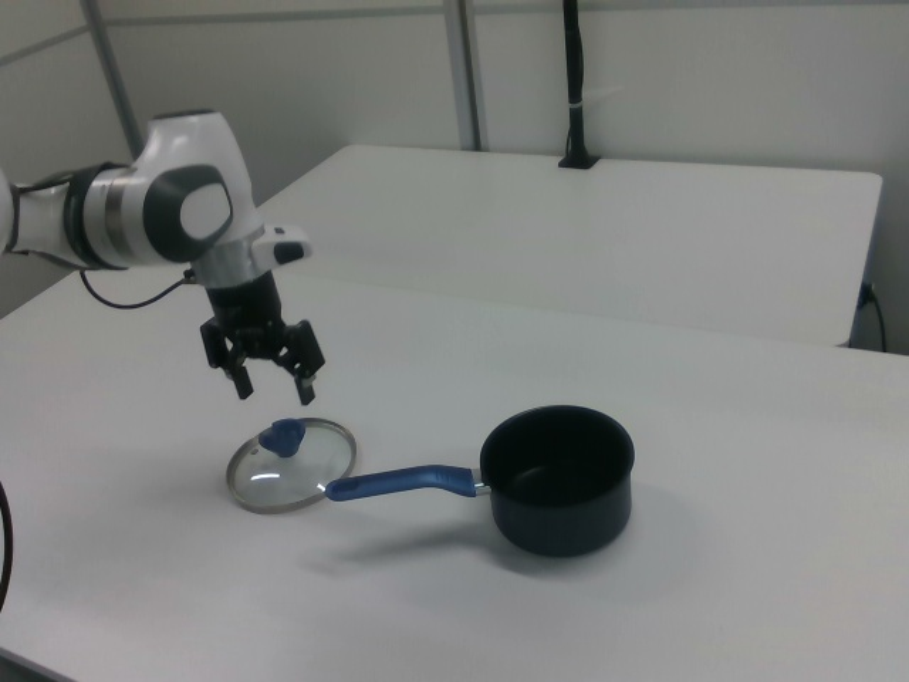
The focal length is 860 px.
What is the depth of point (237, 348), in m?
1.00
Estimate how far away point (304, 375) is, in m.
0.99
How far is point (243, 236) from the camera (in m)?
0.91
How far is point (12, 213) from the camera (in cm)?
64.1
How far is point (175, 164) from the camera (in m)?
0.83
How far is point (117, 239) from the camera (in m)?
0.81
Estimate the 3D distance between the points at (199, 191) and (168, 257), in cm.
7.0
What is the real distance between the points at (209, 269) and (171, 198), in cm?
12.8
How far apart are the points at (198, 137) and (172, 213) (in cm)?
9.8
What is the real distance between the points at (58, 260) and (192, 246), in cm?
14.6
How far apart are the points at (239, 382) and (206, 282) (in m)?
0.16
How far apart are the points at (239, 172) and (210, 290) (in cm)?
14.1
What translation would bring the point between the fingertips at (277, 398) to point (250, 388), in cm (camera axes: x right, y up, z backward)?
-3.8, 1.1, -2.2
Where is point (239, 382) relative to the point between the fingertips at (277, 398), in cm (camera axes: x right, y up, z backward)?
-4.7, 1.9, -0.2
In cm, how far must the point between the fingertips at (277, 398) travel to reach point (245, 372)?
5.3
